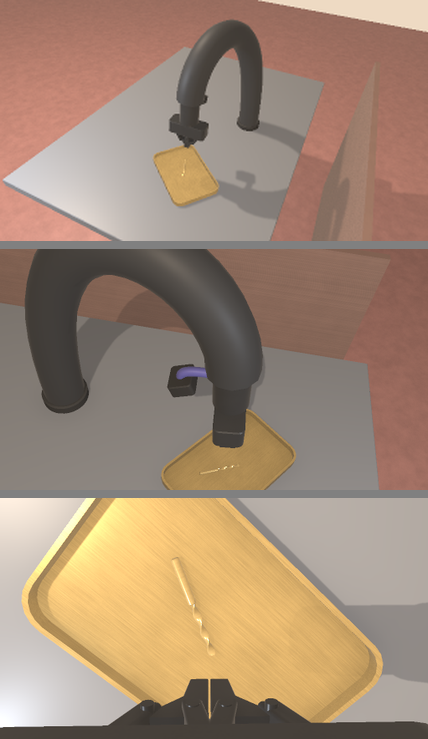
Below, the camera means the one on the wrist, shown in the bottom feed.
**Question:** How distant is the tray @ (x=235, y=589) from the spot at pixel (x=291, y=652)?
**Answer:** Approximately 6.5 centimeters

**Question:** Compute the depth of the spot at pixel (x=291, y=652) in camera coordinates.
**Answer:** Approximately 24.8 centimeters

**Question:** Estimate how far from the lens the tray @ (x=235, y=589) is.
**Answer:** Approximately 23.3 centimeters

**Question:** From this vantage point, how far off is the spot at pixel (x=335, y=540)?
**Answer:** Approximately 22.5 centimeters

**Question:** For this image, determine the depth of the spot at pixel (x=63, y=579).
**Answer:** Approximately 23.2 centimeters

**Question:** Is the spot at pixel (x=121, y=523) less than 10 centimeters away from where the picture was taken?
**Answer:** Nope

